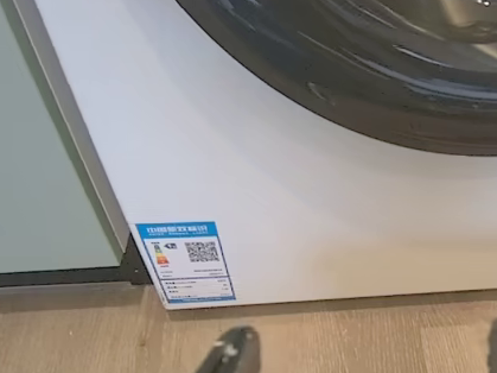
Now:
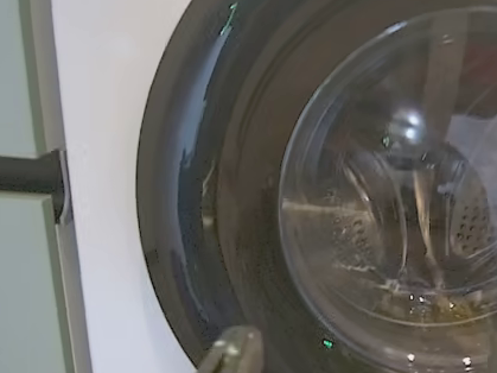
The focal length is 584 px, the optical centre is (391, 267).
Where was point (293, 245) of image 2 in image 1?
out of view
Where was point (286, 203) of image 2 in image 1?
out of view
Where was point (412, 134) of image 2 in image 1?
out of view
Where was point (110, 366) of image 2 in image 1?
[61, 23]
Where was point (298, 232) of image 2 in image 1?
out of view
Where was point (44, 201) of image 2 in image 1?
out of view
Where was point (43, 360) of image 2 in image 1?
out of view
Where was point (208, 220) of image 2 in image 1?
out of view
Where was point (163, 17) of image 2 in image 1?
out of view
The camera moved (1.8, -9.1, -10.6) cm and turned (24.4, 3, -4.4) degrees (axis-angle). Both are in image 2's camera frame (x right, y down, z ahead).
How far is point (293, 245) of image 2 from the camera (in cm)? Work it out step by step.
Same point in image 1: out of view, so can't triangulate
Depth by eye ≈ 45.8 cm
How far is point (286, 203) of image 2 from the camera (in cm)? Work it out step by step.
Same point in image 1: out of view, so can't triangulate
Depth by eye ≈ 44.2 cm
